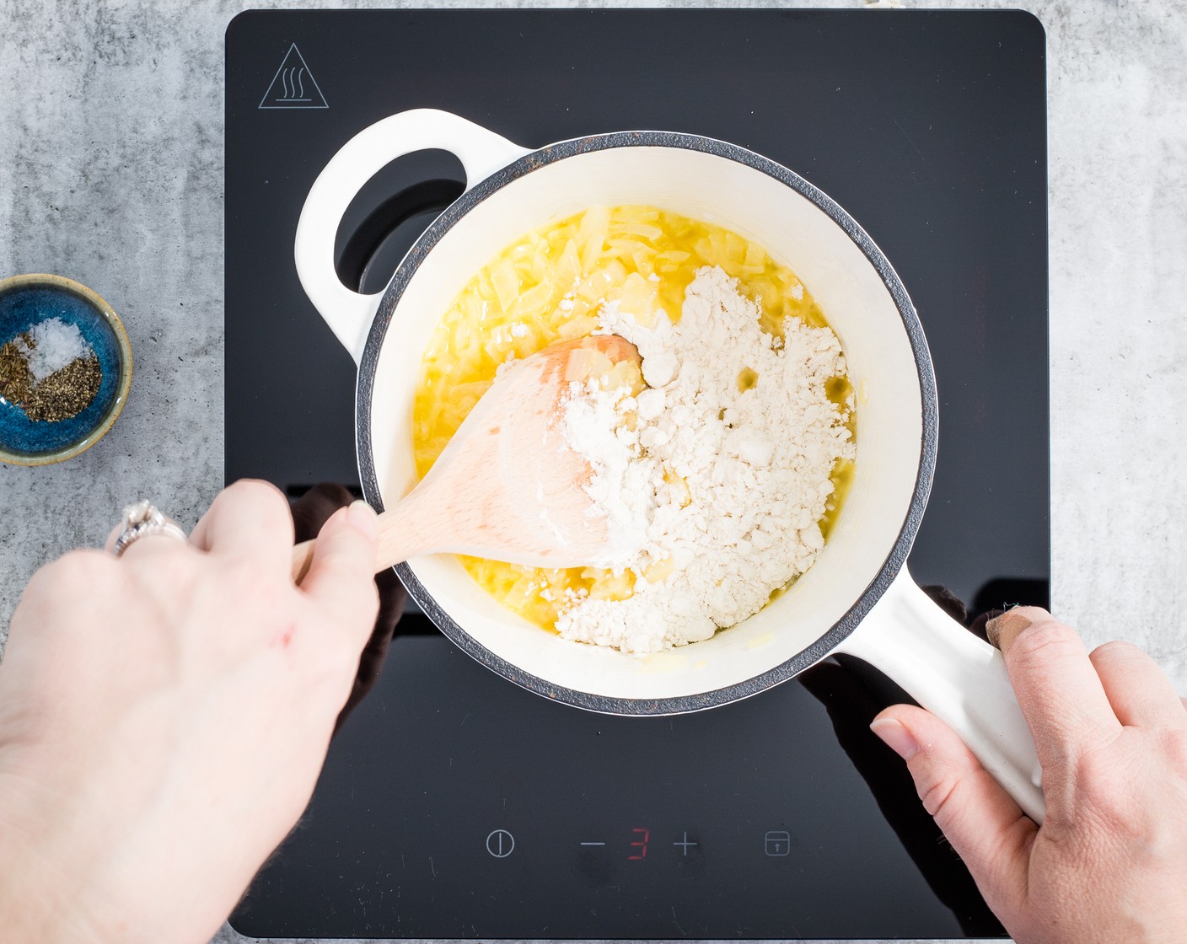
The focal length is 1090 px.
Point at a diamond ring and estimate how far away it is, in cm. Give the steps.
Location: (144, 526)
Edges: (110, 545), (172, 519)
Size in pixels = √((172 - 110)² + (545 - 519)²) = 67 px
Real size ≈ 1.7 cm
Depth = focal length · real size / size in pixels = 1090 · 1.7 / 67 = 27.7 cm
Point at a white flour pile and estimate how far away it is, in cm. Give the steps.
Location: (706, 467)
Edges: (653, 648), (753, 303)
Size in pixels = √((753 - 653)² + (648 - 303)²) = 359 px
Real size ≈ 12.4 cm
Depth = focal length · real size / size in pixels = 1090 · 12.4 / 359 = 37.6 cm
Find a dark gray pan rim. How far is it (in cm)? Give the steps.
Location: (854, 235)
Edges: (512, 164), (806, 667)
Size in pixels = √((806 - 512)² + (667 - 164)²) = 583 px
Real size ≈ 17.7 cm
Depth = focal length · real size / size in pixels = 1090 · 17.7 / 583 = 33.1 cm
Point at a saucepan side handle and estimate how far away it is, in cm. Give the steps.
Location: (354, 177)
Edges: (306, 293), (451, 113)
Size in pixels = √((451 - 306)² + (293 - 113)²) = 231 px
Real size ≈ 7.2 cm
Depth = focal length · real size / size in pixels = 1090 · 7.2 / 231 = 34.0 cm
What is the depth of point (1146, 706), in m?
0.34
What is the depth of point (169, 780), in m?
0.25
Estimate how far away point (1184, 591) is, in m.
0.43
